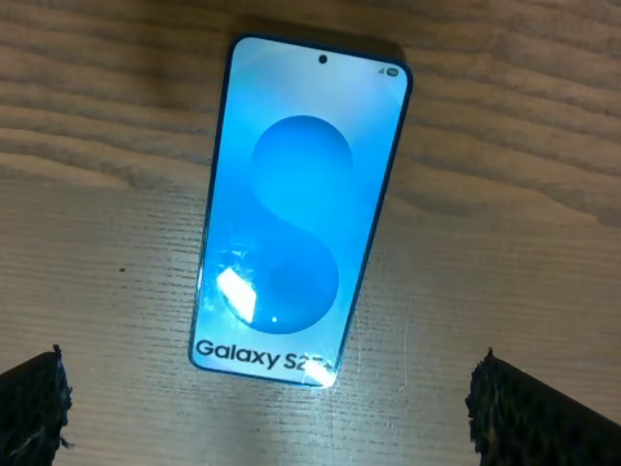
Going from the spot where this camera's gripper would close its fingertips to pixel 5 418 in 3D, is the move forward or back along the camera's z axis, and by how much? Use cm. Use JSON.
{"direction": "back", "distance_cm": 2.3}

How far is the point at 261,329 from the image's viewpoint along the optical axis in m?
0.20

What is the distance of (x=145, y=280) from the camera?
0.20 m

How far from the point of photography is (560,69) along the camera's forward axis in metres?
0.18

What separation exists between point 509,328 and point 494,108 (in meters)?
0.11

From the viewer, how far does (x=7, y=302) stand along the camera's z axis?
0.633 feet

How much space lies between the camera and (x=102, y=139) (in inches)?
6.87

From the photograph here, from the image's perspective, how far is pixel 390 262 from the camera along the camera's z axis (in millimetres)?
206

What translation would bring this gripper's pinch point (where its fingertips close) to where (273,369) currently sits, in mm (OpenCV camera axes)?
(-9, 34, 114)

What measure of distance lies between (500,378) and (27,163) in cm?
19.4

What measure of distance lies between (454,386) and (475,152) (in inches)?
4.91

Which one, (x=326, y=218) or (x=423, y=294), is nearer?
(x=326, y=218)

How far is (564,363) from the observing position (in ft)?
0.77

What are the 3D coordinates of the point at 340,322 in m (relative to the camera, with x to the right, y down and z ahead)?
(0.014, 0.043, 0.204)

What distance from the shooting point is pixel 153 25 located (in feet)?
0.54

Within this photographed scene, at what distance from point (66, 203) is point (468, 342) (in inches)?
8.22

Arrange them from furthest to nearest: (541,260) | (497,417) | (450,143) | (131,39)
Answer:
(541,260) > (450,143) > (131,39) > (497,417)

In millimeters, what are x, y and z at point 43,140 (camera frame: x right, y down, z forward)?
(-116, -40, 172)

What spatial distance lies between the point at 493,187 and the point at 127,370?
0.20 meters

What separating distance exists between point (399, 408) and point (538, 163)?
0.14 meters

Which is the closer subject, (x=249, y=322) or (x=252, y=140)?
(x=252, y=140)

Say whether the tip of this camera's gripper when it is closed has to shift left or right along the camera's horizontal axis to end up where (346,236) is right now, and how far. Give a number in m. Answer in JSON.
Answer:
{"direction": "right", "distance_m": 0.025}

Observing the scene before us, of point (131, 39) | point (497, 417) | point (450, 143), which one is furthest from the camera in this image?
point (450, 143)

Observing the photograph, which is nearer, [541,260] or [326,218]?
[326,218]

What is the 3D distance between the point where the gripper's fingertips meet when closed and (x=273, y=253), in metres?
0.10

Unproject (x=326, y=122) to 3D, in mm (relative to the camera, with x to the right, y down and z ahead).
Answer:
(6, -45, 173)

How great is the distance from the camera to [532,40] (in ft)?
0.59
